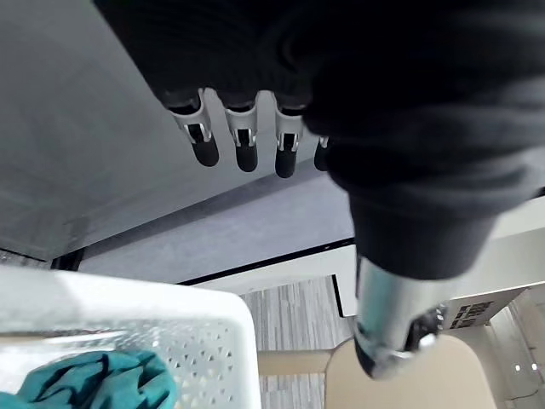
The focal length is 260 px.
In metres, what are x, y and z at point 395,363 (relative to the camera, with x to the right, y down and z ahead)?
(0.052, 0.066, 0.115)

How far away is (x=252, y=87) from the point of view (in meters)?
0.075

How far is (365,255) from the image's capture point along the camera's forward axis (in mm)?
86

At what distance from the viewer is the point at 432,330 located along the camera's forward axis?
0.099 meters

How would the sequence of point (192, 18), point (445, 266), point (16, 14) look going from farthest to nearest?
point (16, 14) > point (445, 266) > point (192, 18)

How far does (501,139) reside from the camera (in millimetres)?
50

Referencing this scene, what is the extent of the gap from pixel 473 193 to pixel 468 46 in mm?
31

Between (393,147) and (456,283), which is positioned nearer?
(393,147)

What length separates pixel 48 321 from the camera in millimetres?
99

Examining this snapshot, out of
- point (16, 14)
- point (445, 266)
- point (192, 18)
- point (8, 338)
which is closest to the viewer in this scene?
point (192, 18)

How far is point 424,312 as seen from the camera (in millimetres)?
91

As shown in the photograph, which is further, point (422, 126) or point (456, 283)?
point (456, 283)

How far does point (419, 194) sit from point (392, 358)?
8.7 centimetres

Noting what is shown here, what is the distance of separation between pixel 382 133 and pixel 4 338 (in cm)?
19.4

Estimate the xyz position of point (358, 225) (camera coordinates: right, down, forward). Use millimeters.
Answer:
(25, 4, 81)

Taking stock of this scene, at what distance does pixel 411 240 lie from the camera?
7.1 centimetres

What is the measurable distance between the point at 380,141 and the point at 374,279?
0.051m

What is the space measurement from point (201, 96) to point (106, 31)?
11.3cm

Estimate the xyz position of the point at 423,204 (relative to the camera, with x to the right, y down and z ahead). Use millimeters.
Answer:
(34, -2, 61)

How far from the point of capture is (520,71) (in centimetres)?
4.7

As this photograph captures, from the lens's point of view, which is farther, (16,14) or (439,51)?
(16,14)

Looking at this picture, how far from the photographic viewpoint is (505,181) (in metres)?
0.058
